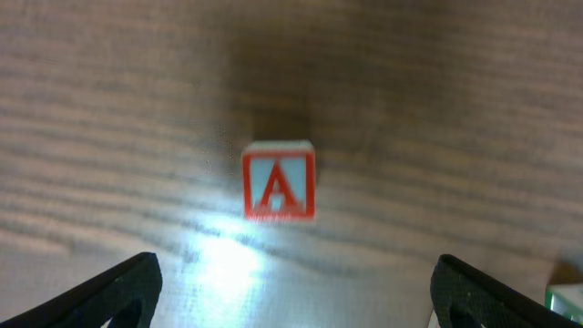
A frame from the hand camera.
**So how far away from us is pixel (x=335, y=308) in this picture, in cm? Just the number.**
16.4

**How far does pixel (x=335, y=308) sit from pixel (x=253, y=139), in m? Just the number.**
0.103

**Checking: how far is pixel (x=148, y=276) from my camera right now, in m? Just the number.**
0.090

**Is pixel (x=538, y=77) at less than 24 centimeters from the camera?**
yes

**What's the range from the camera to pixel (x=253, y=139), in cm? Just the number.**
14.9

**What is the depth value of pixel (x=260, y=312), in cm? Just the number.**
16.4

